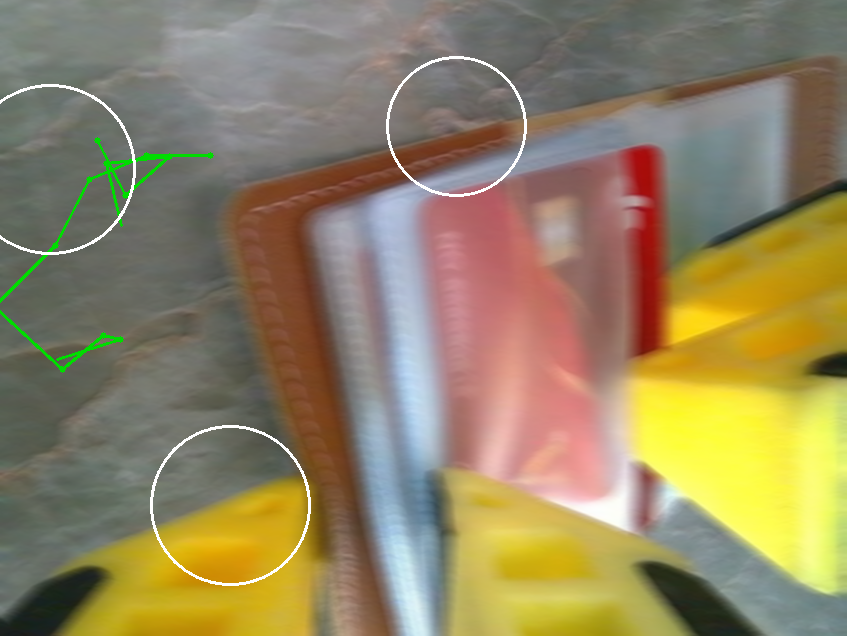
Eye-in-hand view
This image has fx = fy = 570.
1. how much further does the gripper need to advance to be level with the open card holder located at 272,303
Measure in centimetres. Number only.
0.6
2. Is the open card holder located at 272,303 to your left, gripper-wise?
Yes.
